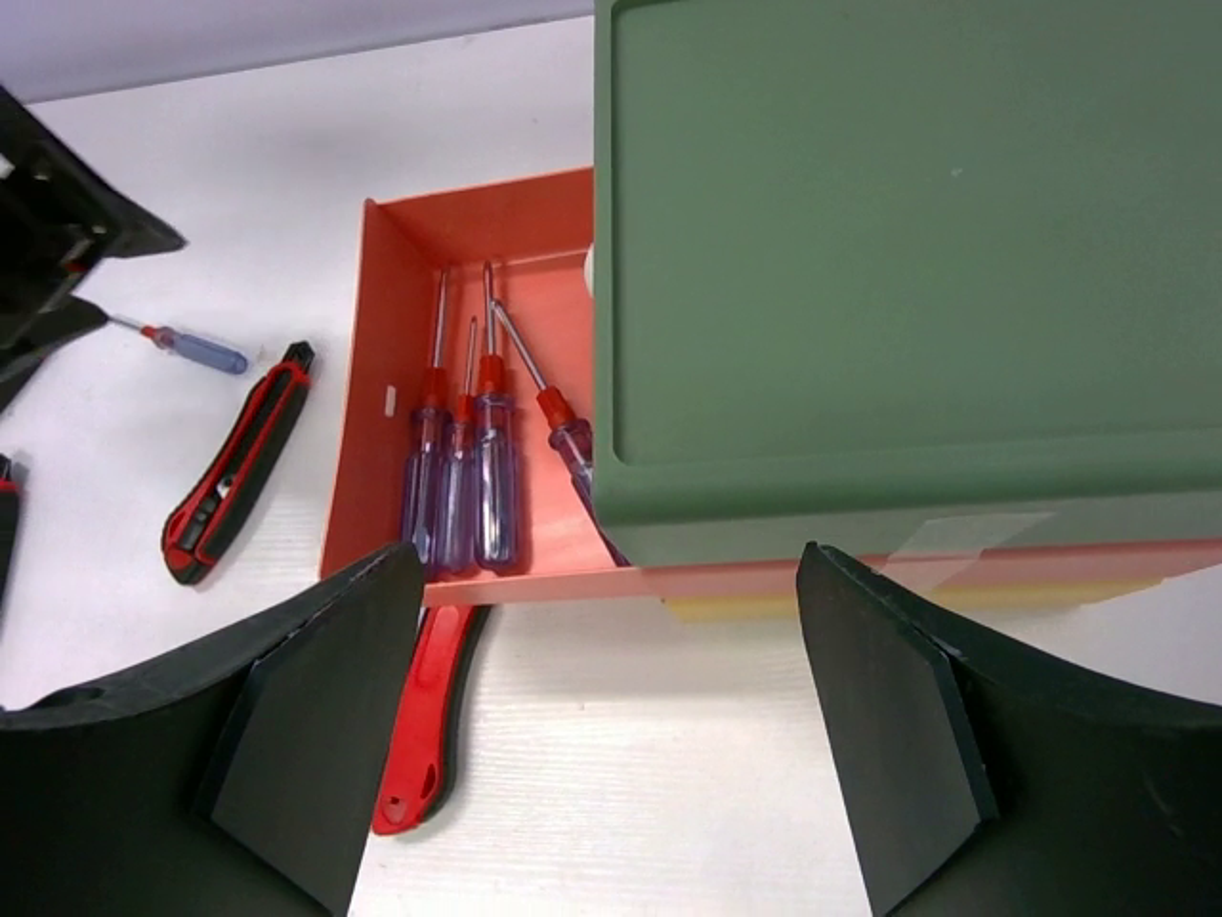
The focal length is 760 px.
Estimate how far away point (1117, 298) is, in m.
0.180
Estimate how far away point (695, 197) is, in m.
0.214
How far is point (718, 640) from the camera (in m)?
0.381
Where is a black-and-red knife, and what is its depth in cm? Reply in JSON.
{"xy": [205, 524], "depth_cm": 43.6}
